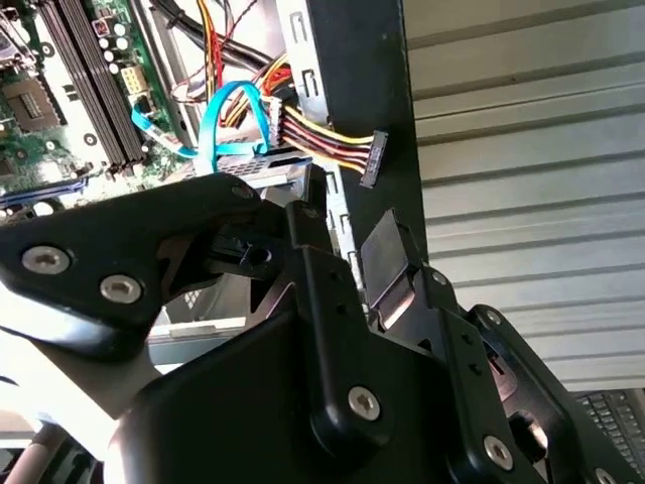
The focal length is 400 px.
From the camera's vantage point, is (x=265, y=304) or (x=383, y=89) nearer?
(x=265, y=304)

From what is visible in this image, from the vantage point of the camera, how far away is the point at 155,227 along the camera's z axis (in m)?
0.083

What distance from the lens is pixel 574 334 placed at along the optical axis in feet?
1.464

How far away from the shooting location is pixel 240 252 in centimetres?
10.5

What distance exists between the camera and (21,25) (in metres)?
0.318

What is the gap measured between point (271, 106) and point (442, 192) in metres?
0.244

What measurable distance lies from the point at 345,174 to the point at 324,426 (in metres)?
0.142

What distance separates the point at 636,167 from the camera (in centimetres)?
34.9

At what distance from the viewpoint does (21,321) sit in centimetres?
6.1

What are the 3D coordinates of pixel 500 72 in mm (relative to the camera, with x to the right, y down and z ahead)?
(146, -137, 322)

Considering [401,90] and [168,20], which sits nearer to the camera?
[401,90]

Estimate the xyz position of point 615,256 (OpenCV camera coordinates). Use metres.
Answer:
(0.294, 0.017, 0.394)

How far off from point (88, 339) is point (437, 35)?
1.093 ft

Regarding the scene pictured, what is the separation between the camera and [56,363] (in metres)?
0.061

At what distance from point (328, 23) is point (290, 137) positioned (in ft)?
0.165

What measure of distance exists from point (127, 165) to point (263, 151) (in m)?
0.165

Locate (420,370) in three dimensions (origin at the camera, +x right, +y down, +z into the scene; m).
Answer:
(0.022, 0.029, 0.087)

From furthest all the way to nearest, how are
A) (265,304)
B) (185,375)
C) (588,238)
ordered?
(588,238)
(265,304)
(185,375)

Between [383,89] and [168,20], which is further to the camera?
[168,20]

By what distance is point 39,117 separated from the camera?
0.354 m

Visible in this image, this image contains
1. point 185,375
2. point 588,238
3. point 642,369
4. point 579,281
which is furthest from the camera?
point 642,369

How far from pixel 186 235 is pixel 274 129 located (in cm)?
10.5

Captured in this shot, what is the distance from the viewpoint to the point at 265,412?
63 mm
